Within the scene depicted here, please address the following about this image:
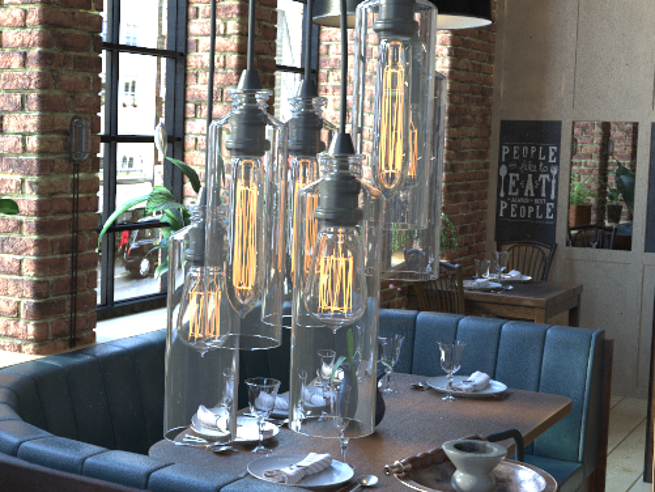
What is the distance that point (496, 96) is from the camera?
7422 mm

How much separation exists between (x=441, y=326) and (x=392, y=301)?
153 centimetres

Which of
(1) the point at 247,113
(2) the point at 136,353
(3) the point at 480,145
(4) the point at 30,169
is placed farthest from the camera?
(3) the point at 480,145

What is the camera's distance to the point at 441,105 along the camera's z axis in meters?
1.23

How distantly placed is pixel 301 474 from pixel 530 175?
4.76 meters

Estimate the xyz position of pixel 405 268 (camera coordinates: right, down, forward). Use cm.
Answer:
(8, 2, 123)

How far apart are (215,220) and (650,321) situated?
638 cm

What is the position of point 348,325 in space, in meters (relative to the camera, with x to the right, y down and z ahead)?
(0.02, 0.07, 1.01)

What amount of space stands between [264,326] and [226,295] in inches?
1.9

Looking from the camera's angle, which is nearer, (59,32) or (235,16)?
(59,32)

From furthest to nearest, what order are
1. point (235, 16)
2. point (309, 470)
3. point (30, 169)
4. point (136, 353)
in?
1. point (235, 16)
2. point (136, 353)
3. point (30, 169)
4. point (309, 470)

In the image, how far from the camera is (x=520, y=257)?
7439 mm

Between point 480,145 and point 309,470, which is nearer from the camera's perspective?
point 309,470

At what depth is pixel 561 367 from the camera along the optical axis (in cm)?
443

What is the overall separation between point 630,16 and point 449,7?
4.20 metres

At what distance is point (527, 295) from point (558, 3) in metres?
2.07

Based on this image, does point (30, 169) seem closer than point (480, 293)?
Yes

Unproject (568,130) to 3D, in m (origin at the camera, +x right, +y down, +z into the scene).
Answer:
(1.45, -0.71, 7.25)

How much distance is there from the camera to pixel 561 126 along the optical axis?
727 centimetres

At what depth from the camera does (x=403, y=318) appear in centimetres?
470

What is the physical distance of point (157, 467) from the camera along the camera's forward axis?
2.43 m

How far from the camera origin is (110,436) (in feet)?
11.6

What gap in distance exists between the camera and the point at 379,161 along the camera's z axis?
3.64 feet
